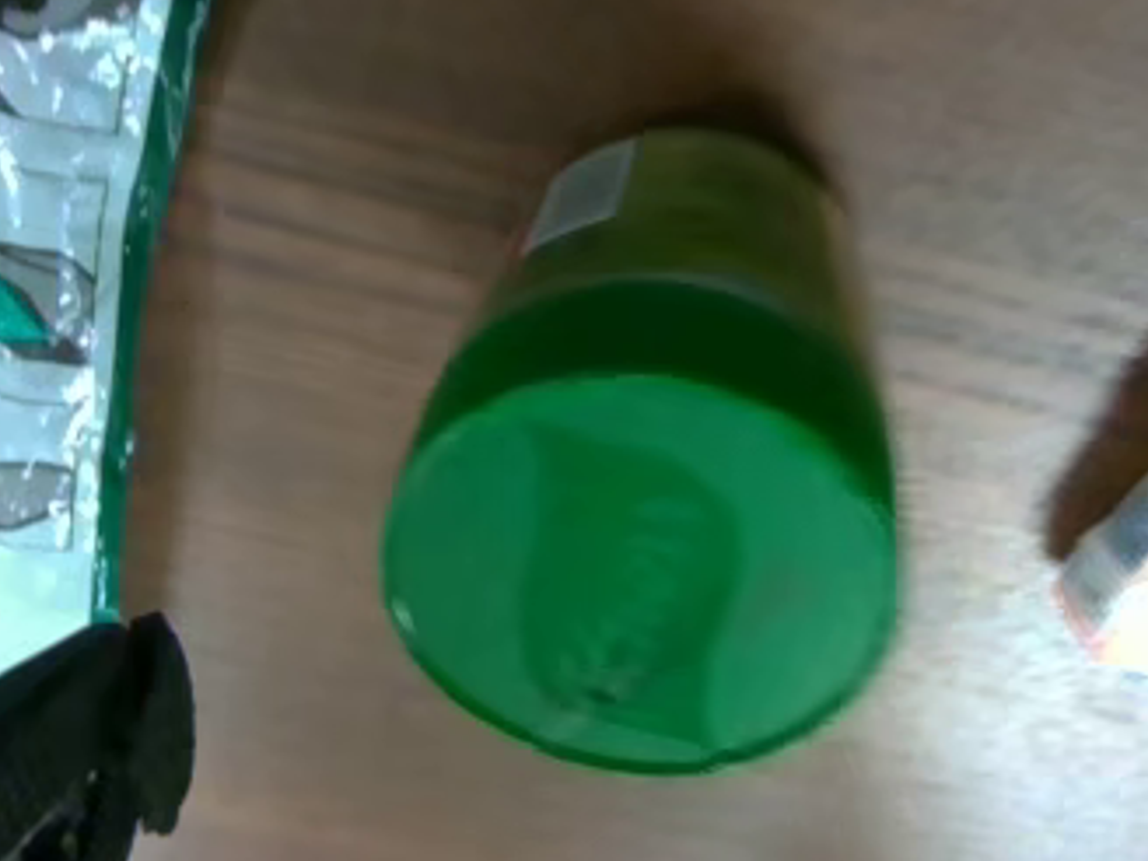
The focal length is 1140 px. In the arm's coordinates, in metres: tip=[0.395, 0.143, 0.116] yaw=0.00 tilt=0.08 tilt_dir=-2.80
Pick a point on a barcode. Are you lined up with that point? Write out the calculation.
Barcode: pixel (582, 201)
Going straight down, the gripper lands at: (688, 450)
Gap right in the picture ~ -0.019 m
Gap up in the picture ~ 0.009 m
Picture right, in the arm's axes = (cos(yaw), sin(yaw)) = (cos(0.00), sin(0.00)) = (1.000, 0.000)
Picture up, in the arm's axes = (-sin(yaw), cos(yaw)) = (0.000, 1.000)
Move = gap right * picture right + gap up * picture up = -0.019 * (1.000, 0.000) + 0.009 * (0.000, 1.000) = (-0.019, 0.009) m
New position = tip + move = (0.395, 0.143) + (-0.019, 0.009) = (0.376, 0.152) m
Length of the move = sqrt((-0.019)**2 + 0.009**2) = 0.021 m
Lined up (within 0.02 m)? 0.021 >= 0.02, so no
